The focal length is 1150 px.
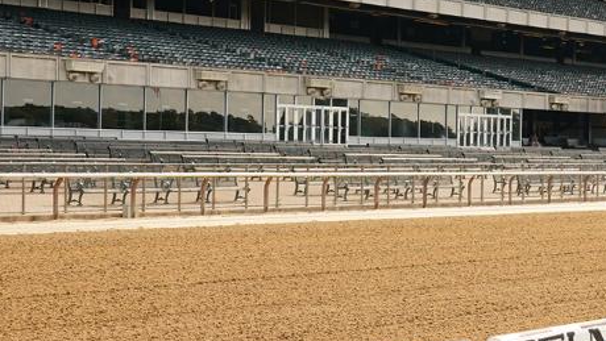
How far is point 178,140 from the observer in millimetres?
33711

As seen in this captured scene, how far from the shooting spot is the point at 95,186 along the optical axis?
19.2 m

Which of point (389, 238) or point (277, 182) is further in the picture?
point (277, 182)

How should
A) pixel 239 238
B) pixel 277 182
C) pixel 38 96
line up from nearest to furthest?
pixel 239 238 < pixel 277 182 < pixel 38 96

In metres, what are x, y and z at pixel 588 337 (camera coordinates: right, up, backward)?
(1.10, -0.65, -4.39)

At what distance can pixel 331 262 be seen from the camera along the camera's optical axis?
13548 millimetres

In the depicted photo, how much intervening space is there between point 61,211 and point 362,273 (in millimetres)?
7405

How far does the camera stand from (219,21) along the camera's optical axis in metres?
42.6

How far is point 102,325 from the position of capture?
9.17 metres

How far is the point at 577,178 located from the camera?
27.0 metres

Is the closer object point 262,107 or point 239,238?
point 239,238

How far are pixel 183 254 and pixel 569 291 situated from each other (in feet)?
16.0

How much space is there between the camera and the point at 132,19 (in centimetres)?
4018

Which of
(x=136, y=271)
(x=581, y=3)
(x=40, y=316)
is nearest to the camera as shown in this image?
(x=40, y=316)

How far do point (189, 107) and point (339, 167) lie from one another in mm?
8356

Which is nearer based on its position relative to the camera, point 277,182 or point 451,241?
point 451,241

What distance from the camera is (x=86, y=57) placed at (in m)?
32.0

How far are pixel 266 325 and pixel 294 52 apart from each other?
105ft

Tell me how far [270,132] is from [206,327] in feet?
87.5

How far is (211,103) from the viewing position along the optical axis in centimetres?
3448

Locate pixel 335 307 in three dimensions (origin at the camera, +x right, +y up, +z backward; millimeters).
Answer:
(288, -1206, -10210)

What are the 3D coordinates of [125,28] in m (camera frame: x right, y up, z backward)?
(-5.66, 4.58, -37.85)

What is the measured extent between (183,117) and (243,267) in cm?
2144
